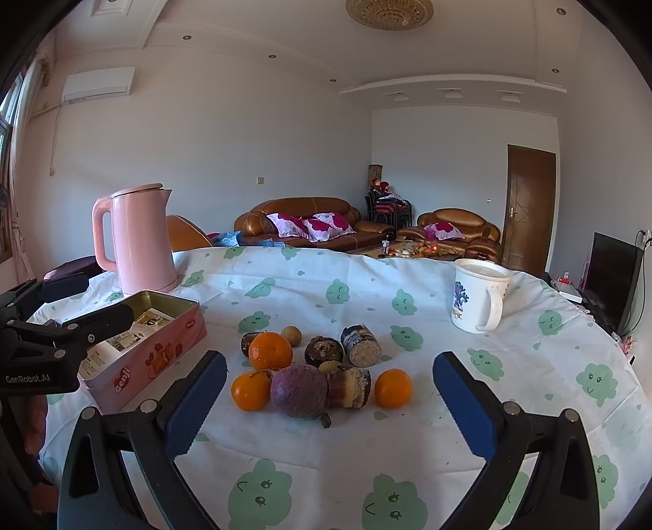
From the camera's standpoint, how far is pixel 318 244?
2.59 metres

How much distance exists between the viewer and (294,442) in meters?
0.17

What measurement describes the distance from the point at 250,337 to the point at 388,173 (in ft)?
15.40

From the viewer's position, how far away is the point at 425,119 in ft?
11.65

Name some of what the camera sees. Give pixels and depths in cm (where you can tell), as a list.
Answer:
- dark round fruit (324, 351): 26.2 cm
- small tan fruit (291, 334)
- pink kettle (139, 241): 38.2 cm
- table (408, 440): 17.1 cm
- white mug (479, 302): 31.1 cm
- purple fruit (300, 390): 18.7 cm

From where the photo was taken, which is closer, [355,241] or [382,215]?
[355,241]

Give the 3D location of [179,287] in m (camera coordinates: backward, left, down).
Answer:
(-0.468, 0.320, 0.014)

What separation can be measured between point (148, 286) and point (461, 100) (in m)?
4.63

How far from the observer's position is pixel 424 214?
3.76 meters

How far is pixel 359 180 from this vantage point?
14.065 ft

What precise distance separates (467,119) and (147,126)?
4555mm

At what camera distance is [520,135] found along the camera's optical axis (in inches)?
102.34

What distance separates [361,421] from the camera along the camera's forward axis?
0.641ft

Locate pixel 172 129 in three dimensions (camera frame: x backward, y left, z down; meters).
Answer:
(-1.851, 1.616, -1.556)

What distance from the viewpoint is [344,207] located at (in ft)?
12.17

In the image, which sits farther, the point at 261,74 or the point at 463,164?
the point at 463,164

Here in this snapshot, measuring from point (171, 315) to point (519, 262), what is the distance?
174.50 inches

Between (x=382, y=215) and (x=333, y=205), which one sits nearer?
(x=333, y=205)
